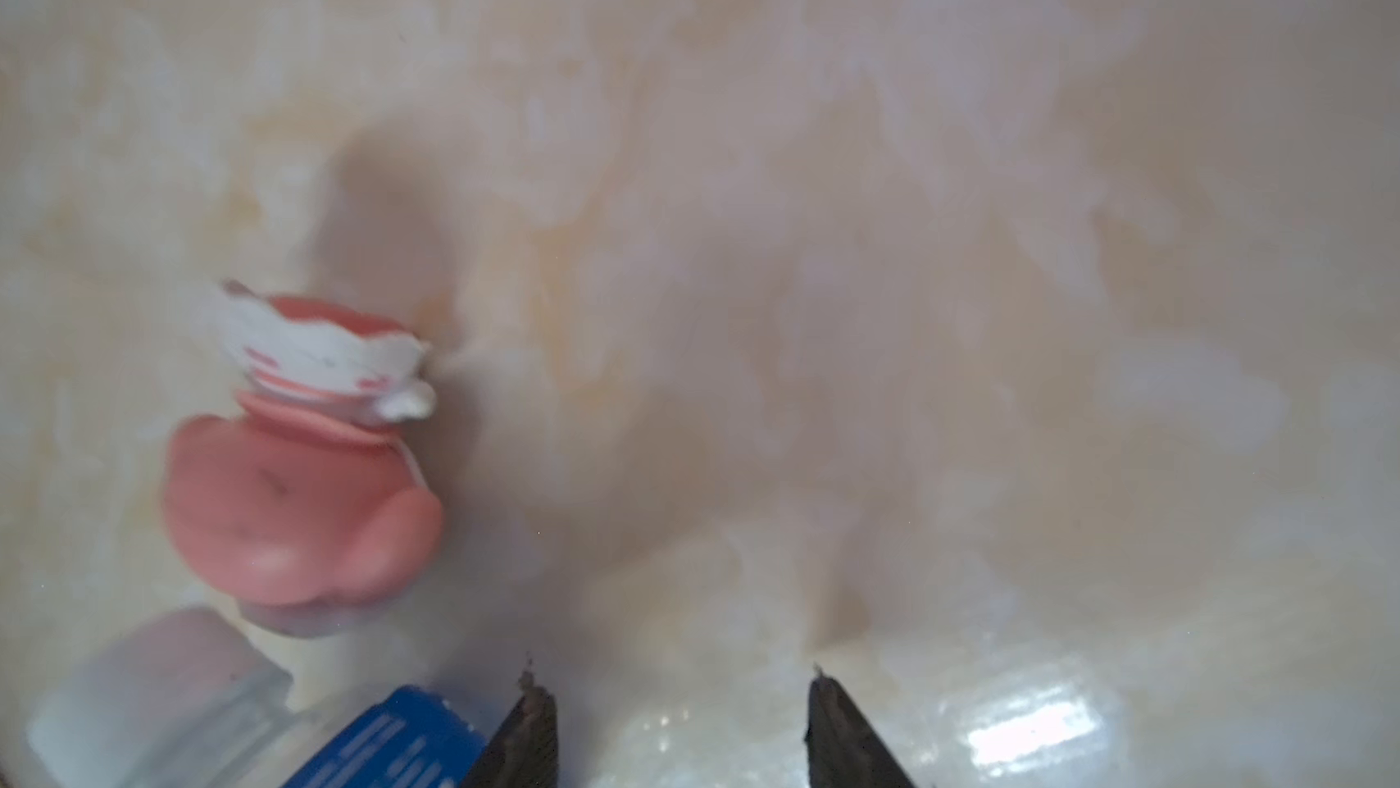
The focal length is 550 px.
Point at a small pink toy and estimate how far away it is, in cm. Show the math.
Location: (300, 508)
Endpoints: (267, 627), (353, 310)
Size in pixels = sqrt((353 - 267)**2 + (627 - 310)**2) = 328 px
Physical size ~ 5.8 cm
Depth = focal length * physical size / size in pixels = 550 * 5.8 / 328 = 9.7 cm
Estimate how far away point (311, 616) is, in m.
0.104
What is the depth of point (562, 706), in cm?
12.3
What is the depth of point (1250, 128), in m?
0.086
